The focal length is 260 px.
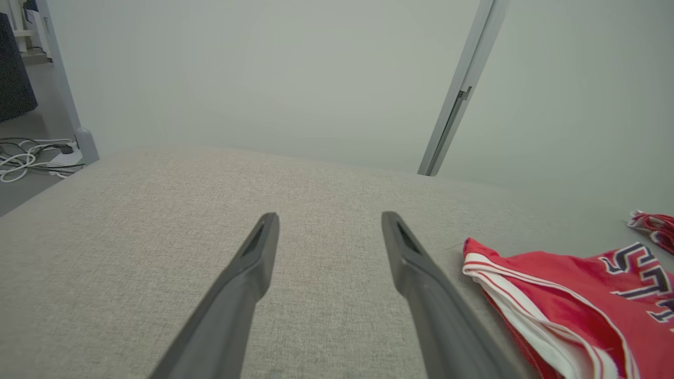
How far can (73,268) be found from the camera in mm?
197

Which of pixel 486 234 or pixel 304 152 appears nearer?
pixel 486 234

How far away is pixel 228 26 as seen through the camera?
1.871ft

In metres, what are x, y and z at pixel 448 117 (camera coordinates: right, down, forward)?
(0.299, -0.175, 0.690)

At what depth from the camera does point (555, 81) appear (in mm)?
638

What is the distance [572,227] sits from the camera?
373 mm

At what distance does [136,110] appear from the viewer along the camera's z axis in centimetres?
65.3

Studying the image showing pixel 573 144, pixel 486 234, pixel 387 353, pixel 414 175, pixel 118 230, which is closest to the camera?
pixel 387 353

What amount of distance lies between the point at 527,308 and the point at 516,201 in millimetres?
269

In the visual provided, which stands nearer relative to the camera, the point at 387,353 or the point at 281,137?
the point at 387,353

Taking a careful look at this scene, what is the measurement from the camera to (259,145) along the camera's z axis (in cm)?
71.0

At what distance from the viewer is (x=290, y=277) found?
217 mm

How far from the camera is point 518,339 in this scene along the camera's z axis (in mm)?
193

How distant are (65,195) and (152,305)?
0.21 meters

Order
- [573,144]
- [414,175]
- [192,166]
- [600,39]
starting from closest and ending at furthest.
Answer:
[192,166], [414,175], [600,39], [573,144]

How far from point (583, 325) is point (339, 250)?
203mm

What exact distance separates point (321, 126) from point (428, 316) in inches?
25.78

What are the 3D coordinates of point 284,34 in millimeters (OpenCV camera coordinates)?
(-116, -336, 583)

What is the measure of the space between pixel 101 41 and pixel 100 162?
0.42 meters

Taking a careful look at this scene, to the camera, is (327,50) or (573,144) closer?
(327,50)

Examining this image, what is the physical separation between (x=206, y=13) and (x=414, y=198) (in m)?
0.58

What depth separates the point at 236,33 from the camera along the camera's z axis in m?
0.58

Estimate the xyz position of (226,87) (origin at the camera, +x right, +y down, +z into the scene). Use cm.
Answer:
(-26.7, -23.4, 63.5)
